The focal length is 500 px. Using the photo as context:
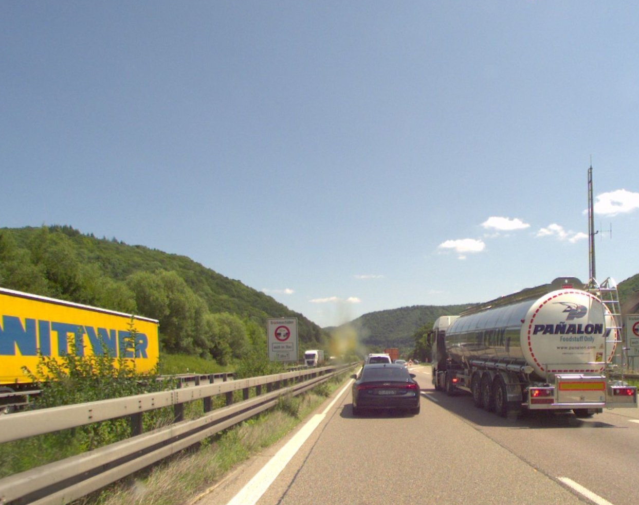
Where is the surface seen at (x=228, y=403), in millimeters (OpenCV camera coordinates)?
(-1804, 2959, 9779)

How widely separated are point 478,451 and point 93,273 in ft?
188

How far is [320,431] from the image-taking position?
33.4ft

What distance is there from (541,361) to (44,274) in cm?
4567

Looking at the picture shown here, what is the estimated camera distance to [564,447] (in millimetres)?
7536

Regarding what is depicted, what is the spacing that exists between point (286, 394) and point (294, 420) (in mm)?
845

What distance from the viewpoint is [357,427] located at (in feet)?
35.3

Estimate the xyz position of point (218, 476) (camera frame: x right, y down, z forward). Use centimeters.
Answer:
(-130, 281, 612)

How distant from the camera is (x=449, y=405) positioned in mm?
15531

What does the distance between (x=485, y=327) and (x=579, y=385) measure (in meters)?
4.87

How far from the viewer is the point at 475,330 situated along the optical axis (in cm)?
1596

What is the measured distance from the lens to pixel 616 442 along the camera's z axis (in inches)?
311

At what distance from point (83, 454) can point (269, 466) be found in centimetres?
297

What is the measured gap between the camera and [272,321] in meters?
23.2

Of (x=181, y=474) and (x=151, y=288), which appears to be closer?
(x=181, y=474)

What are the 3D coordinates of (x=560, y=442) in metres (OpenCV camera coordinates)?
(4.31, 3.28, 8.09)

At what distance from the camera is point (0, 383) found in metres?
15.3

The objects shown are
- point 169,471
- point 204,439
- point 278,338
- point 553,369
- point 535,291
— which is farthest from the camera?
point 278,338

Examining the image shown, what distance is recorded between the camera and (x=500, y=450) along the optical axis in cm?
747

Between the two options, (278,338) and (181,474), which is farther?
(278,338)

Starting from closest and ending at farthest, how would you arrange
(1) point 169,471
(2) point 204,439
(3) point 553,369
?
(1) point 169,471 < (2) point 204,439 < (3) point 553,369

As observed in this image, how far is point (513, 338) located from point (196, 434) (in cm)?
795
